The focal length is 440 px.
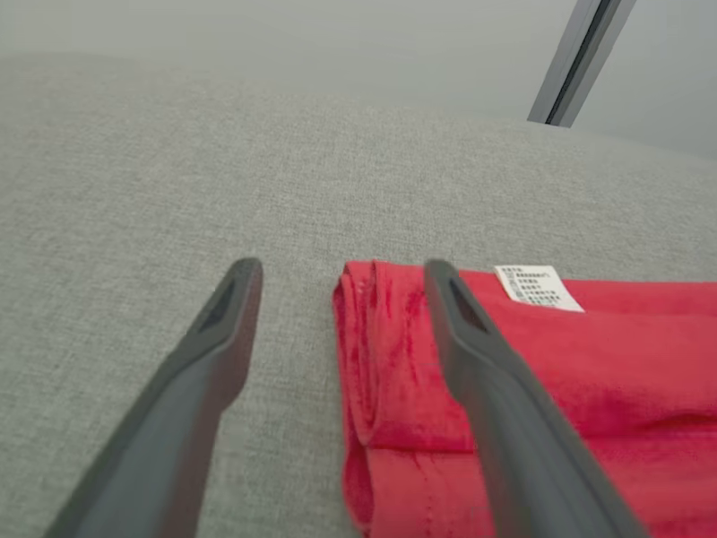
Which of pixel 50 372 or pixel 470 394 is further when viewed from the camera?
pixel 50 372

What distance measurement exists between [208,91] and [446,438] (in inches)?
11.09

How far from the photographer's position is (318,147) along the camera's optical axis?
0.851 ft

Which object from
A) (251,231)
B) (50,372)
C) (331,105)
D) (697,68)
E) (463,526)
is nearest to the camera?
(463,526)

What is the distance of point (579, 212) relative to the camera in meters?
0.241

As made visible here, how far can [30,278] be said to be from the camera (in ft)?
0.532

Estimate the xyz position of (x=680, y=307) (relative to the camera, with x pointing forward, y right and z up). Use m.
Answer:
(0.179, 0.132, -0.015)

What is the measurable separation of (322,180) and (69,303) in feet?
0.415

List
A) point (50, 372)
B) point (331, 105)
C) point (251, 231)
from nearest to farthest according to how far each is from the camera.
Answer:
1. point (50, 372)
2. point (251, 231)
3. point (331, 105)

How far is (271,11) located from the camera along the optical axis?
554mm

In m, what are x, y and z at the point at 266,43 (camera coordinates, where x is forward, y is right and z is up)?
(0.583, -0.124, 0.309)

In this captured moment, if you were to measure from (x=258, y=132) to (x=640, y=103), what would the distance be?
1.979 ft

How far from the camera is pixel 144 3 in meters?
0.556

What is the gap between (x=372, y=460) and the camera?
0.127 m

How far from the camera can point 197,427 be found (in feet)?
0.229

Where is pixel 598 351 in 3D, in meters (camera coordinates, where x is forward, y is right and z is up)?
(0.153, 0.083, -0.028)

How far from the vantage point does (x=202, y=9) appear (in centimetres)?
55.7

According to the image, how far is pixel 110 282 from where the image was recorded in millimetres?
165

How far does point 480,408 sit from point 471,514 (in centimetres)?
5.9

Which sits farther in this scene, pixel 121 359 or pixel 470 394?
pixel 121 359

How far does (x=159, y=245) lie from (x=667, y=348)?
0.197 meters

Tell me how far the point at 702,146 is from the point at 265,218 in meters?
0.728
